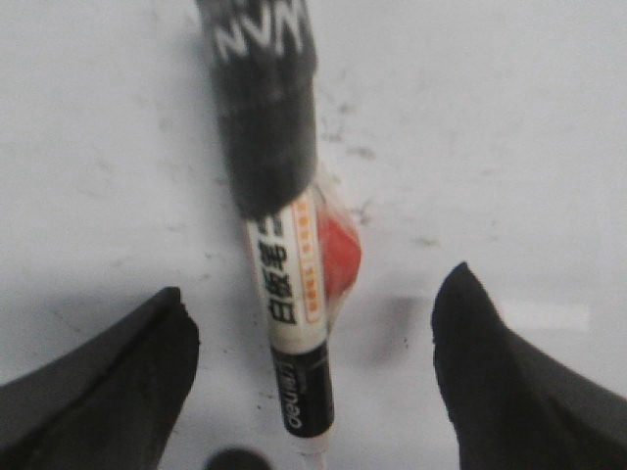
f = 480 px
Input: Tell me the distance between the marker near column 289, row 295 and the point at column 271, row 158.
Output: about 3.4 centimetres
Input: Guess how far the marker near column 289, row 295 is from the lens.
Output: about 11.1 centimetres
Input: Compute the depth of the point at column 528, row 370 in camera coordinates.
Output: about 8.0 centimetres
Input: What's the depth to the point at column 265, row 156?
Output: about 9.5 centimetres
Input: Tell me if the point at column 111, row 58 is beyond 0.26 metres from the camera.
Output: no
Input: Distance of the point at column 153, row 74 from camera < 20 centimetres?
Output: yes
